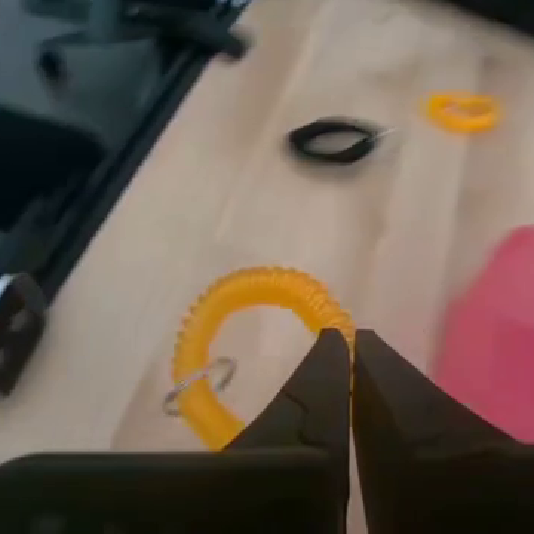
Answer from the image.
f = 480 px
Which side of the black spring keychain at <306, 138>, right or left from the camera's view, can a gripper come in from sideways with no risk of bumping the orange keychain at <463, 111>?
Left
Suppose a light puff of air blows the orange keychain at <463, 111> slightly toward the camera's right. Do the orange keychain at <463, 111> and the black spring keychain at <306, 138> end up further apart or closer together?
Further apart
